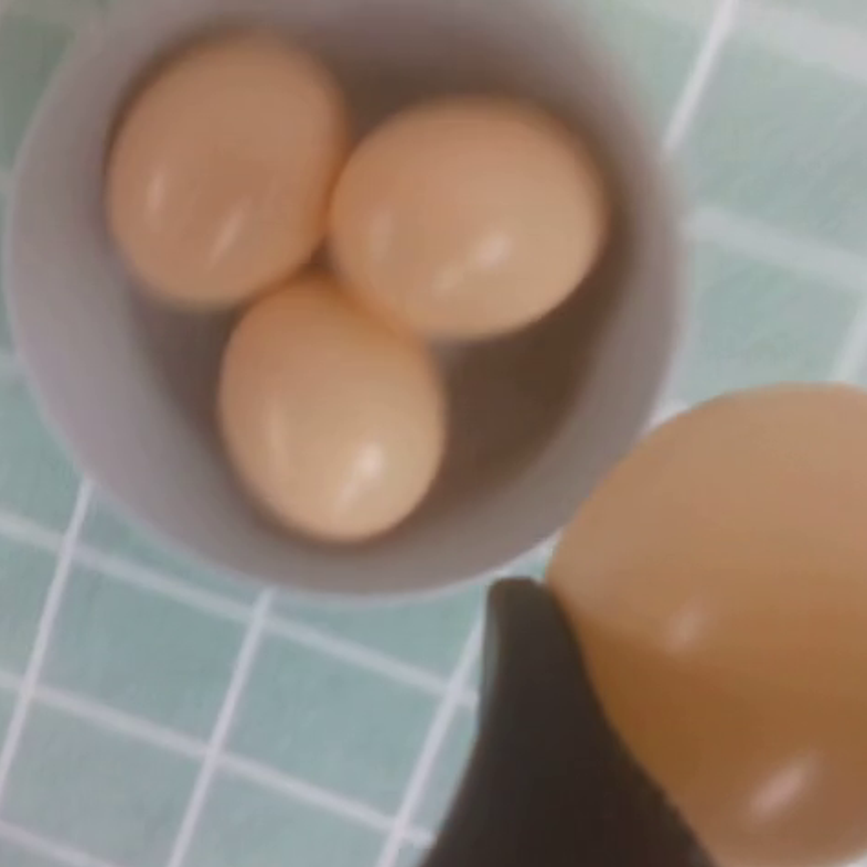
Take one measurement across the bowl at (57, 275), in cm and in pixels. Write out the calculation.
True size ≈ 12.6 cm
Edge pixels: (6, 297), (679, 297)
Apparent size = 679 - 6 = 673 px
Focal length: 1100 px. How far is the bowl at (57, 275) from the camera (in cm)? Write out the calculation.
Distance from the camera = focal length * true size / apparent size = 1100 * 12.6 / 673 = 20.6 cm
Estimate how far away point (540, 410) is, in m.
0.23
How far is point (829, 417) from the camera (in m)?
0.11
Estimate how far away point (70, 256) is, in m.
0.22
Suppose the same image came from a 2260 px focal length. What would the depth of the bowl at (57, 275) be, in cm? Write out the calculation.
Distance from the camera = focal length * true size / apparent size = 2260 * 12.6 / 673 = 42.3 cm
